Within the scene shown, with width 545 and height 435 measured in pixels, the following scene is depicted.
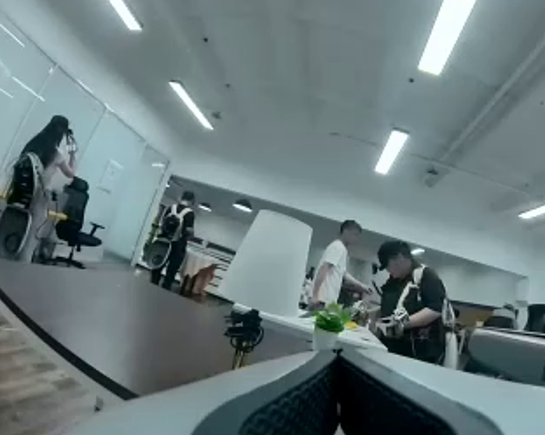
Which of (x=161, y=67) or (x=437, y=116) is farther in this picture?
(x=161, y=67)

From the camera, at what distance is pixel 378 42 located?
2527 mm

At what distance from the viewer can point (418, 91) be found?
289.3cm

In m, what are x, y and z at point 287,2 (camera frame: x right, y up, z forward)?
(0.063, 2.399, 2.516)

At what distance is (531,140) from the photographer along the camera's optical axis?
2.392m

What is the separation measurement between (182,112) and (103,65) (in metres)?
1.993

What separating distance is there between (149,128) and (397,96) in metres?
4.245

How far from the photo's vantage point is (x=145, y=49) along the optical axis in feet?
12.786

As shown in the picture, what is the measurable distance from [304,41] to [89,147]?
3408 mm

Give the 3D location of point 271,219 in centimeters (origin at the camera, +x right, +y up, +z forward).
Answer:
(-0.2, -0.3, 50.6)

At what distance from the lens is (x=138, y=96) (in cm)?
425.1

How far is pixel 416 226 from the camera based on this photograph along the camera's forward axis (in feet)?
15.237

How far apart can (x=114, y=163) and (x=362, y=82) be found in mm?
4058

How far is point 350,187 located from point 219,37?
11.366ft

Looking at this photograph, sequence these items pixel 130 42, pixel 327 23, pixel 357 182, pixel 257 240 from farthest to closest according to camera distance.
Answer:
pixel 357 182, pixel 130 42, pixel 327 23, pixel 257 240

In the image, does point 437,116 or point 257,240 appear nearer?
point 257,240

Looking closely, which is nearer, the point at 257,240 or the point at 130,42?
the point at 257,240

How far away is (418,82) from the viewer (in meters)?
2.761

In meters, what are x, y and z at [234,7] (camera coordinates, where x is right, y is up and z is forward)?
(-0.566, 2.576, 2.847)

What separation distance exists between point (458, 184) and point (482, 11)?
3405mm

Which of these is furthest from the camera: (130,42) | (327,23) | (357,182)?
(357,182)

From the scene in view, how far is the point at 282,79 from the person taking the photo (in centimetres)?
386.2

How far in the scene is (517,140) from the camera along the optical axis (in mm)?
2548
